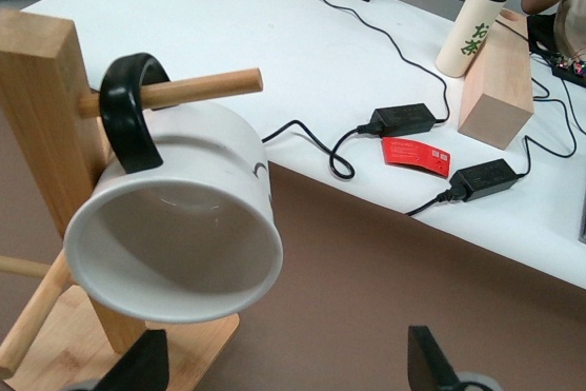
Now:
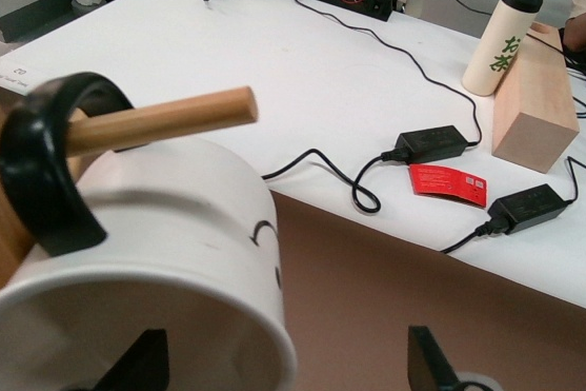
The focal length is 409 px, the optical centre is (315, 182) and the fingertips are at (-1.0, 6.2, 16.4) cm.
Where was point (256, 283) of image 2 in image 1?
[257, 197]
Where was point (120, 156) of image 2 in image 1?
[157, 113]
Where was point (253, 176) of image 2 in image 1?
[252, 132]
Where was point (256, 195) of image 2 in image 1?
[255, 145]
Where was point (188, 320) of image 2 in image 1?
[213, 223]
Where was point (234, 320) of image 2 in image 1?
[242, 222]
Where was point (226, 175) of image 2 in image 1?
[235, 129]
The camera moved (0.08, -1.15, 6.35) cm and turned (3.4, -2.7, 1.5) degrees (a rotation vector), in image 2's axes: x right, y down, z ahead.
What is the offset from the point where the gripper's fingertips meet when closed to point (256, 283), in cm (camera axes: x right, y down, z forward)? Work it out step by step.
In image 1: (257, 197)
Lens distortion: small
Without the rotation = (257, 197) rotated by (-3.4, 2.7, -1.5) degrees = (277, 222)
Disparity in y = 222 - 283 = -61 px
Pixels from centre = 222 - 182 = 40 px
Depth = (focal length * move down - pixels from centre * move ahead) / disparity = (409 * (-1.15) - 40 * 6.35) / (-61) = (-470.35 - 254) / (-61) = -724.35 / (-61) = 11.9 cm
Right of the camera = (x - centre x) * depth / focal length = (256 - 315) * 11.9 / 409 = -1.7 cm
Down from the camera = (y - centre y) * depth / focal length = (283 - 182) * 11.9 / 409 = 2.9 cm
From the fingertips = (right, down, depth) - fingertips = (-1.7, 2.9, 11.9) - (-1.0, 6.2, 16.4) = (-0.7, -3.3, -4.5) cm
Would the fingertips close on that exact spot? no
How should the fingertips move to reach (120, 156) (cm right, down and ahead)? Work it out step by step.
In image 1: (157, 113)
Lens distortion: small
Without the rotation = (157, 113) rotated by (-3.4, 2.7, -1.5) degrees = (179, 142)
Disparity in x = 179 - 120 = 59 px
Pixels from centre = 179 - 315 = -136 px
Depth = (focal length * move right - pixels from centre * move ahead) / disparity = (409 * 0.08 - (-136) * 6.35) / 59 = (32.72 - (-863.6)) / 59 = 896.32 / 59 = 15.2 cm
Right of the camera = (x - centre x) * depth / focal length = (120 - 315) * 15.2 / 409 = -7.2 cm
Down from the camera = (y - centre y) * depth / focal length = (156 - 182) * 15.2 / 409 = -1.0 cm
From the fingertips = (right, down, depth) - fingertips = (-7.2, -1.0, 15.2) - (-1.0, 6.2, 16.4) = (-6.2, -7.2, -1.2) cm
Would the fingertips close on that exact spot? no
